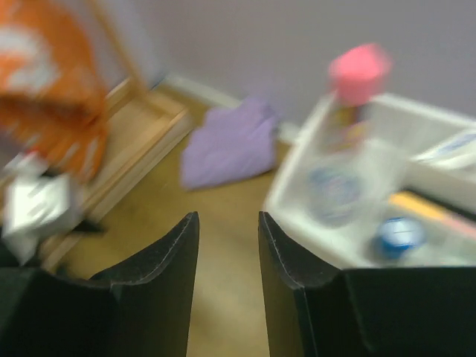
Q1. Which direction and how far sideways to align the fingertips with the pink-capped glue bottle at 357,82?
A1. 11.0 cm to the right.

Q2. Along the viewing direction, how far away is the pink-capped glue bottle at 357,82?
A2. Approx. 25.3 cm.

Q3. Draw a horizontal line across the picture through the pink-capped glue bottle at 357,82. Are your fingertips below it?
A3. Yes.

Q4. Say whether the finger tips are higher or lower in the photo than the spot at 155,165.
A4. Lower.

